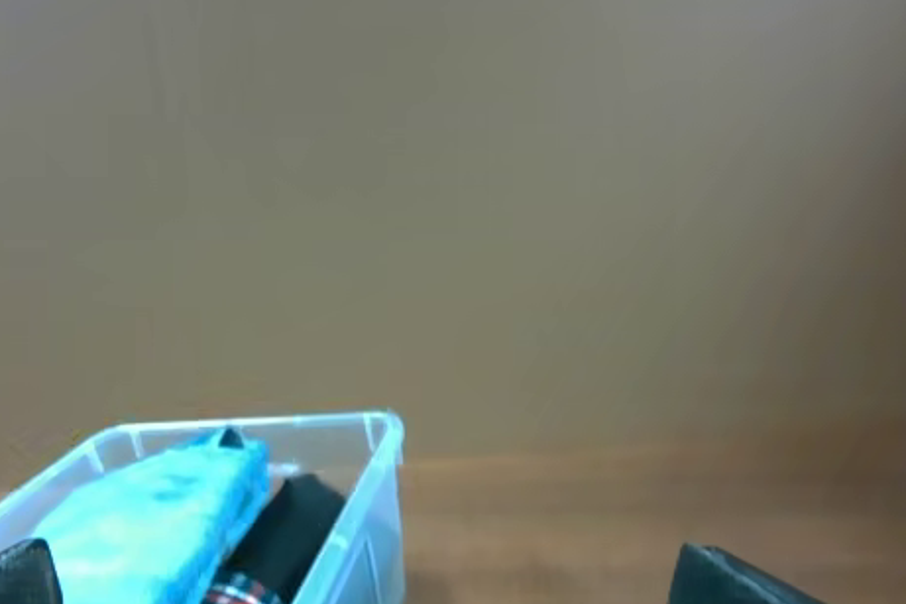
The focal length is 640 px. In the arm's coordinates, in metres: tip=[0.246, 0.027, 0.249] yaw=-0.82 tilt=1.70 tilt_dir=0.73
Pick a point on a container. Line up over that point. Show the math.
Container: pixel (344, 447)
Going straight down, the gripper lands: below the image
Error right in the image ≈ -0.055 m
Error up in the image ≈ 0.349 m
Image right, in the arm's axes = (cos(yaw), sin(yaw)) = (cos(-0.82), sin(-0.82)) = (0.682, -0.731)
Image up, in the arm's axes = (-sin(yaw), cos(yaw)) = (0.731, 0.682)
Move = error right × image right + error up × image up = -0.055 × (0.682, -0.731) + 0.349 × (0.731, 0.682) = (0.218, 0.278) m
Goal = tip + move = (0.246, 0.027) + (0.218, 0.278) = (0.464, 0.305) m
Distance to move = √(0.218² + 0.278²) = 0.353 m
Lined up to begin with (within 0.02 m)? 0.353 ≥ 0.02, so no
